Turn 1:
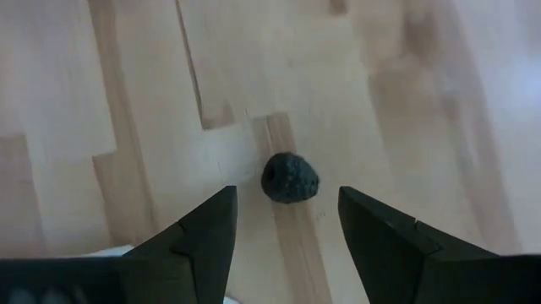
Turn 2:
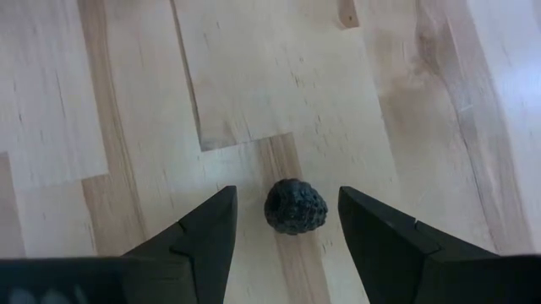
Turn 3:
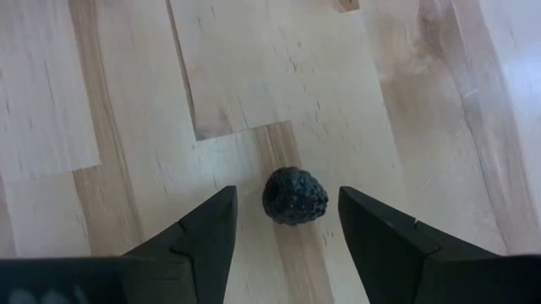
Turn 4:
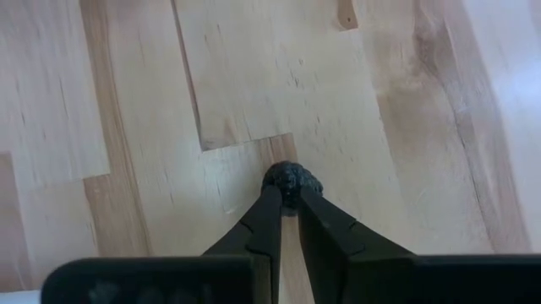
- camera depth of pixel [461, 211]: 13.1 cm
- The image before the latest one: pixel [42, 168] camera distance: 12.1 cm
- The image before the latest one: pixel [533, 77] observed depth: 12.9 cm
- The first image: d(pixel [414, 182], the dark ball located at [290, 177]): 6.7 cm
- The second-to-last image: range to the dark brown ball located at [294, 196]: 10.6 cm
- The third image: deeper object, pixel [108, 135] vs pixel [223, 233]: Pixel [108, 135]
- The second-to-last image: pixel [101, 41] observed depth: 12.5 cm
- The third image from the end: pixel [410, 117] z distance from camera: 13.2 cm
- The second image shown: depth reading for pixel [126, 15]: 13.1 cm
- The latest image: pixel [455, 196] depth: 13.2 cm
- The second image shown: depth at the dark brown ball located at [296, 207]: 11.1 cm
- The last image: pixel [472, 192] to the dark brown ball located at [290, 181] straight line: 9.2 cm
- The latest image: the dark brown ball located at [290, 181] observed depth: 11.3 cm
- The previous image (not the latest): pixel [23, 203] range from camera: 12.0 cm
